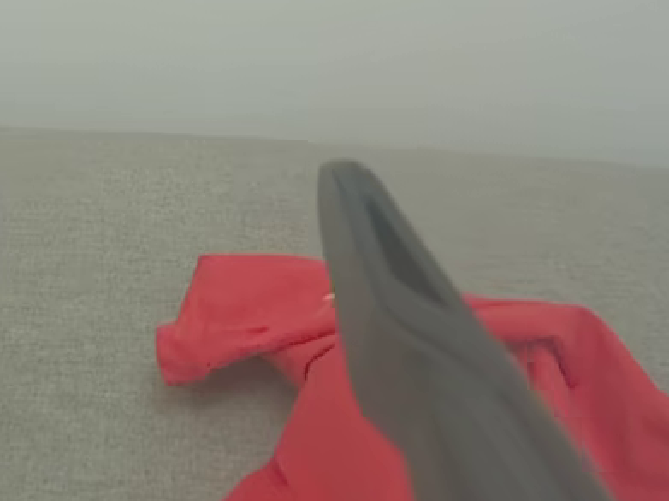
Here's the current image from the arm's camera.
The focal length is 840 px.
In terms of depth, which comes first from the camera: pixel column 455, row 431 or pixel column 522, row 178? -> Pixel column 455, row 431.
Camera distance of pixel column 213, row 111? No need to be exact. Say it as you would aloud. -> Sixty-seven centimetres.
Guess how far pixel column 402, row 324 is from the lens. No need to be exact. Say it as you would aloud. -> Eight centimetres.
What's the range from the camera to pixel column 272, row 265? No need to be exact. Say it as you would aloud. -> Thirty-four centimetres.
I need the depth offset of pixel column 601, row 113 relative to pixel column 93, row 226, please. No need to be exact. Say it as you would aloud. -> Thirty-three centimetres.
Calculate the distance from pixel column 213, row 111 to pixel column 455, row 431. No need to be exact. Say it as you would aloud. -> Sixty-two centimetres.
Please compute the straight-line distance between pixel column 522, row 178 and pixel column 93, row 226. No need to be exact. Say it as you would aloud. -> Twenty-six centimetres.
